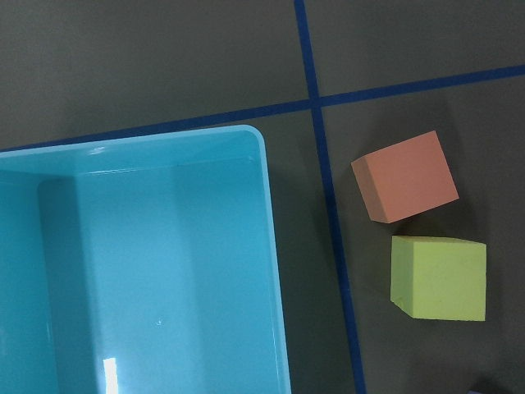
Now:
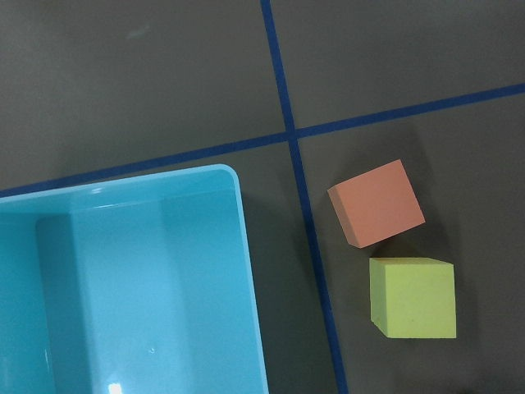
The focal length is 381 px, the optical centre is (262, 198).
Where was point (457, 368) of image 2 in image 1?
[477, 354]
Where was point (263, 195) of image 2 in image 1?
[282, 166]
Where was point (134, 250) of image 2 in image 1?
[143, 218]
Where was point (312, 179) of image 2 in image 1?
[336, 150]
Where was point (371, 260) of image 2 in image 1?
[394, 238]
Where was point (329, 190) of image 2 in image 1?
[353, 163]
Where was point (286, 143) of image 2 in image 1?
[309, 111]
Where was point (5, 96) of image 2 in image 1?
[8, 48]
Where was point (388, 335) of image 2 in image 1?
[413, 315]
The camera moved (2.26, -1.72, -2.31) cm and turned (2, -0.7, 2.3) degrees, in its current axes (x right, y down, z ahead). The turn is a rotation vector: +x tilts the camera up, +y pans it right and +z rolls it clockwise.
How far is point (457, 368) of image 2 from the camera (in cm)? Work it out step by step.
Match in image 1: (477, 354)
Lens distortion: small
Corrected for the turn = (477, 354) rotated by (-2, 0.7, -2.3) degrees = (493, 362)
Shift in x = 493 - 457 = 36 px
Pixels from centre = 493 - 262 = 231 px
Depth = (focal length × move right - pixels from centre × move ahead) / shift = (381 × 2.26 - 231 × (-2.31)) / 36 = (861.06 - (-533.61)) / 36 = 1394.67 / 36 = 38.7 cm
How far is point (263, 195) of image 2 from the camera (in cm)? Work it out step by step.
Match in image 1: (282, 166)
Lens distortion: small
Corrected for the turn = (282, 166) rotated by (-2, 0.7, -2.3) degrees = (286, 178)
Shift in x = 286 - 263 = 23 px
Pixels from centre = 286 - 262 = 24 px
Depth = (focal length × move right - pixels from centre × move ahead) / shift = (381 × 2.26 - 24 × (-2.31)) / 23 = (861.06 - (-55.44)) / 23 = 916.5 / 23 = 39.8 cm
